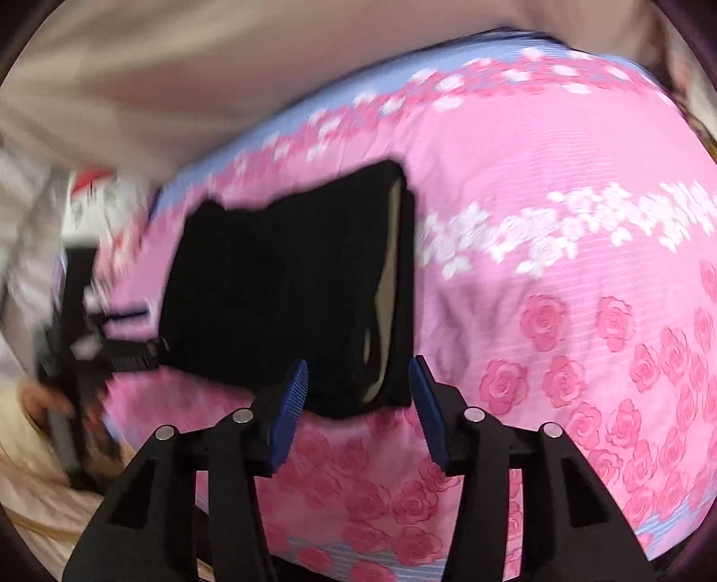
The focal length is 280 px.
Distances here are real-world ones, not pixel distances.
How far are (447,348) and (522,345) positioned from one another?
0.048 m

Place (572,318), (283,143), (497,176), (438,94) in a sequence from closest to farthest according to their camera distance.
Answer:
(572,318) → (497,176) → (438,94) → (283,143)

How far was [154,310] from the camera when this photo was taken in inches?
16.99

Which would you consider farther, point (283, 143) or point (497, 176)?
point (283, 143)

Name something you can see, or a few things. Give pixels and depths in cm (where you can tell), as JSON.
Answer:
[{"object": "bedspread", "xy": [559, 313], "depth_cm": 12.6}, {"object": "folded pants", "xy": [278, 295]}]

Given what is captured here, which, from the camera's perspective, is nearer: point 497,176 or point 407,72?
point 497,176

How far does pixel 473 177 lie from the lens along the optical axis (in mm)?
189

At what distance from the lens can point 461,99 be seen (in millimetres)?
229

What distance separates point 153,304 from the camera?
1.453ft

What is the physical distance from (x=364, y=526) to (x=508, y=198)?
255mm

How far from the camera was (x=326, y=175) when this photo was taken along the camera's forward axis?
11.02 inches

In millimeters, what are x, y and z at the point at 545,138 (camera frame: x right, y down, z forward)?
(162, -133, 169)

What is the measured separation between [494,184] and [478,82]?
173 millimetres

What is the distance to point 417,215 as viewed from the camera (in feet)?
0.679

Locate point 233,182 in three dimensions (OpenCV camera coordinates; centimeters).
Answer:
(-20.8, -18.8, 41.1)

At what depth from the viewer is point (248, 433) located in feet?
0.235

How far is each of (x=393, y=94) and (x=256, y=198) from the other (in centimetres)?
22.7

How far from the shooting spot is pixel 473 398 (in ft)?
0.461
